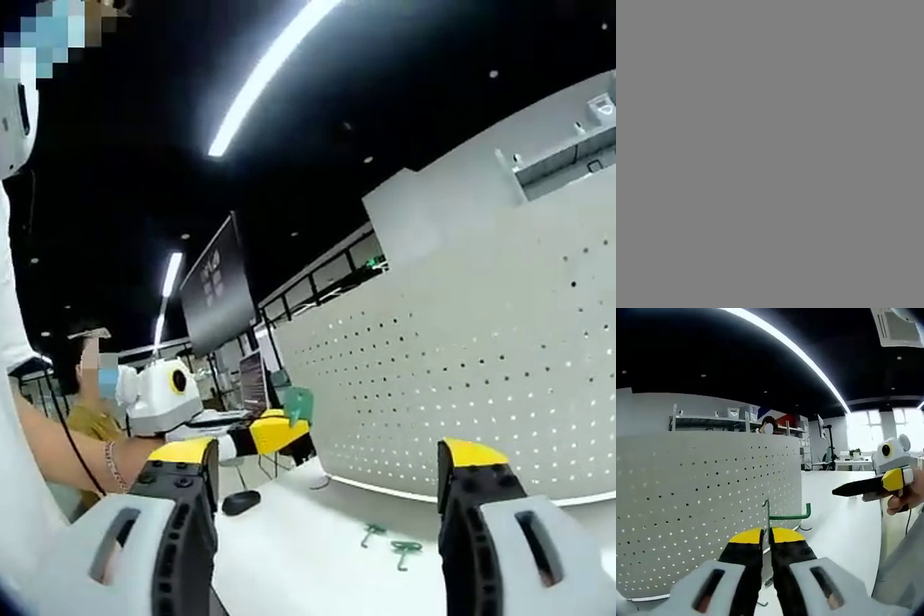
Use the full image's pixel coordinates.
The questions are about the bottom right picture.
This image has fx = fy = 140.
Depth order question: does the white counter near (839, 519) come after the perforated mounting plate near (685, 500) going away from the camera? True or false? true
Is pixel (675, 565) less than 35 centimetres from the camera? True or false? true
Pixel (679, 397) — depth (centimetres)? around 213 centimetres
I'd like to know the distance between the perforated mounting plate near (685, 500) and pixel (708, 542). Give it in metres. around 0.11 metres
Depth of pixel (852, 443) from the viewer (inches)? around 184 inches
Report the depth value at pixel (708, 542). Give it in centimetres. around 24 centimetres
